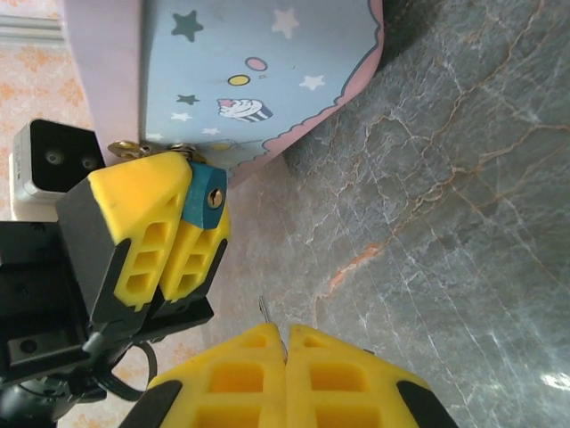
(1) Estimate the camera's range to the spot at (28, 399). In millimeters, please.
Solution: 183
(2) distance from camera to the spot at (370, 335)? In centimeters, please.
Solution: 16
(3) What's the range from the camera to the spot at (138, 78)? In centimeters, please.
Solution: 10
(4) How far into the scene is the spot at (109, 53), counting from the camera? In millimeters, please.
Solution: 86
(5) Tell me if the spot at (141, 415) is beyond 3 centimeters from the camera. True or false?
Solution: True
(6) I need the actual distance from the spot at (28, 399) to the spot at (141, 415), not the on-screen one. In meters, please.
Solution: 0.18
